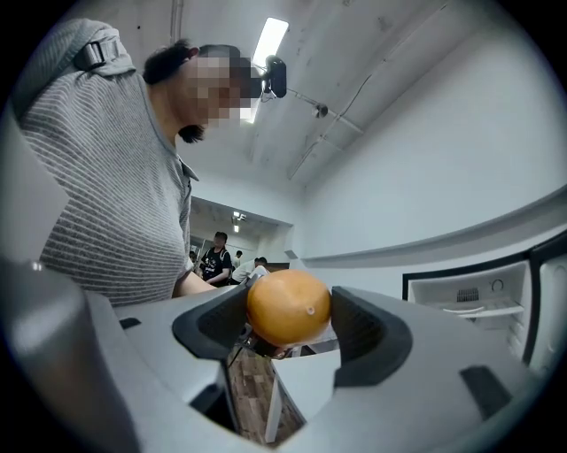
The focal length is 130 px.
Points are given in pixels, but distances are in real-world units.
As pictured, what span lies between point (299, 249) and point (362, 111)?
256.9 centimetres

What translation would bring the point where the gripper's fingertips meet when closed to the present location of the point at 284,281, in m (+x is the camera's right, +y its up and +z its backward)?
(0.006, 0.014, 0.019)

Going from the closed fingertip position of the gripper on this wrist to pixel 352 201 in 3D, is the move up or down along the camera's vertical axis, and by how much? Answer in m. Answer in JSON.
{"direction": "up", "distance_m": 0.357}

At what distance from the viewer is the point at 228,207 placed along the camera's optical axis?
2552 millimetres

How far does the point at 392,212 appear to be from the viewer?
42.42 inches

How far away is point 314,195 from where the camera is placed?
9.097 feet

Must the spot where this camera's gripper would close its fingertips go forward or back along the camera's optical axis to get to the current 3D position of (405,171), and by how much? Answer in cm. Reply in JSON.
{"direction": "forward", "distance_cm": 86.9}

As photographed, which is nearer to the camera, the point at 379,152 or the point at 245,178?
the point at 379,152

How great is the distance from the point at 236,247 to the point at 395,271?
16.432ft

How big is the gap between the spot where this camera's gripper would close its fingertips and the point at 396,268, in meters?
1.405

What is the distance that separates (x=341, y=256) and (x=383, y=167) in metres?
1.200

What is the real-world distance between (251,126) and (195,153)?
1.503 metres

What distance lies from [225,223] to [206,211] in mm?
906

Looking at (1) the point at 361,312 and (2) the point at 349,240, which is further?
(2) the point at 349,240

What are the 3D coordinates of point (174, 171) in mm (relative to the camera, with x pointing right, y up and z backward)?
(-235, 111, -220)

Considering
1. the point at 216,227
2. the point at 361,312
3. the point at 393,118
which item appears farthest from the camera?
the point at 216,227

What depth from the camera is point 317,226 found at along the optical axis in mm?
2338

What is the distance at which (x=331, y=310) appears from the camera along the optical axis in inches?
3.35

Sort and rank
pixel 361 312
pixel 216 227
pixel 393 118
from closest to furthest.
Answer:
pixel 361 312, pixel 393 118, pixel 216 227

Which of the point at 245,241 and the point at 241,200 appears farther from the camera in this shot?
the point at 245,241

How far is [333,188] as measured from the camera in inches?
84.56

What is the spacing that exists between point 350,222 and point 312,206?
4.003 ft

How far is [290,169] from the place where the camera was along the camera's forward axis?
3106 mm

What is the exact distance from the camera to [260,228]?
5.419 m

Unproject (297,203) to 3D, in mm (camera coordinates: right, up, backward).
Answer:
(248, 474, -3087)

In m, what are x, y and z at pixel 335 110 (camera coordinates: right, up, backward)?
(0.685, 1.608, -1.482)

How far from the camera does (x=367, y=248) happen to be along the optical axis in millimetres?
1273
